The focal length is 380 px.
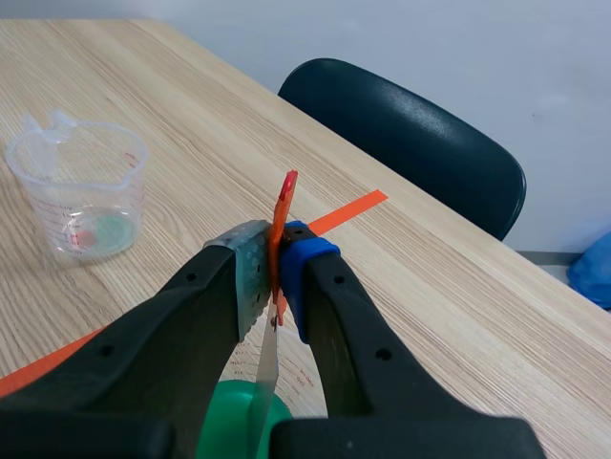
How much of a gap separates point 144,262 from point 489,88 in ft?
3.446

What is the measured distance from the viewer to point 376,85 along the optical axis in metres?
0.602

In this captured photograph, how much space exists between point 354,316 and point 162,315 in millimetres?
38

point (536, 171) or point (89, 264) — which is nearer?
point (89, 264)

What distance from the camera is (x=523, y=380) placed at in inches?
12.83

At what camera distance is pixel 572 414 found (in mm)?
311

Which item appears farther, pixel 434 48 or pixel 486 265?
pixel 434 48

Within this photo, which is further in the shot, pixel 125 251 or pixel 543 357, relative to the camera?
pixel 543 357

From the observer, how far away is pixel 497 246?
467 mm

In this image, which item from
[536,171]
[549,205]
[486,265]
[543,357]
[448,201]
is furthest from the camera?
[549,205]

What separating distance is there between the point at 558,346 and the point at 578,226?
4.868ft

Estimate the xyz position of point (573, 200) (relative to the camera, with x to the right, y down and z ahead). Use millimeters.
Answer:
(1019, -103, 1436)

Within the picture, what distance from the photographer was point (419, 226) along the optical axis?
0.460 metres

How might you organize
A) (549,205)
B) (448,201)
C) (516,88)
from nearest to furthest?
(448,201) < (516,88) < (549,205)

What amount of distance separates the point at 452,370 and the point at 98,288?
0.982ft

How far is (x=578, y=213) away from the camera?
149.8 centimetres

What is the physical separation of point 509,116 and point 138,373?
1.278m

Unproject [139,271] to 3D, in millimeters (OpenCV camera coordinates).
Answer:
(-146, 38, 318)

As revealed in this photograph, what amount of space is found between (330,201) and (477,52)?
77.4cm

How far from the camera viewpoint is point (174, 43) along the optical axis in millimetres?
711

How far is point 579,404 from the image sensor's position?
0.320 metres

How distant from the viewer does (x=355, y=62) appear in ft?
3.046

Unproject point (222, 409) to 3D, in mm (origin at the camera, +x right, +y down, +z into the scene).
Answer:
(-55, 114, 231)
